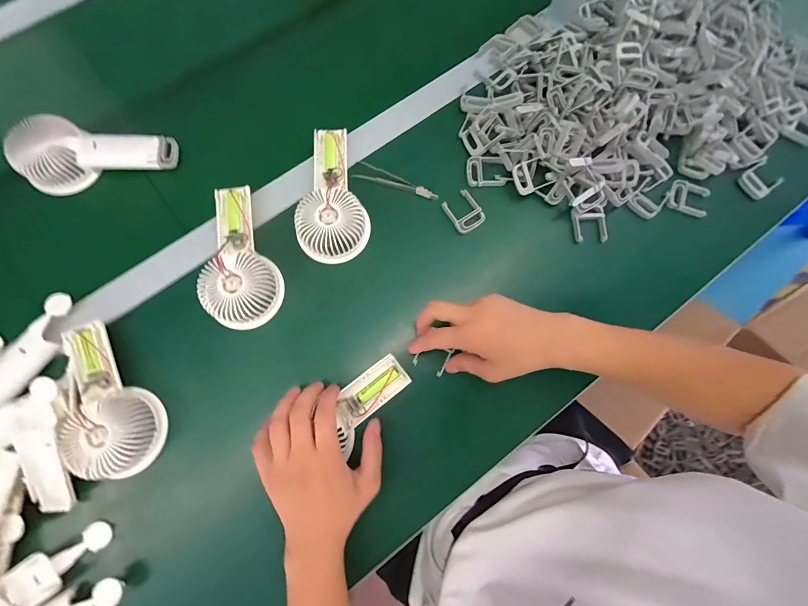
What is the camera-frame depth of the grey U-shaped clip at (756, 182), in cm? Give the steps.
Edge pixels: (736, 182), (767, 158)
Real span across the line of sight ≈ 5.2 cm
Span in pixels = √((767 - 736)² + (182 - 158)²) = 39 px
Focal length ≈ 340 px
Distance = focal length · real span / span in pixels = 340 · 5.2 / 39 = 45.3 cm
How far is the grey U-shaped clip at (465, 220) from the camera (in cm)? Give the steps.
Edge pixels: (460, 191), (482, 224)
Real span across the line of sight ≈ 5.0 cm
Span in pixels = √((482 - 460)² + (224 - 191)²) = 40 px
Distance = focal length · real span / span in pixels = 340 · 5.0 / 40 = 42.5 cm
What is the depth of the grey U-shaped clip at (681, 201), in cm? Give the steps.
Edge pixels: (665, 198), (707, 213)
Real span across the line of sight ≈ 5.8 cm
Span in pixels = √((707 - 665)² + (213 - 198)²) = 45 px
Distance = focal length · real span / span in pixels = 340 · 5.8 / 45 = 43.8 cm
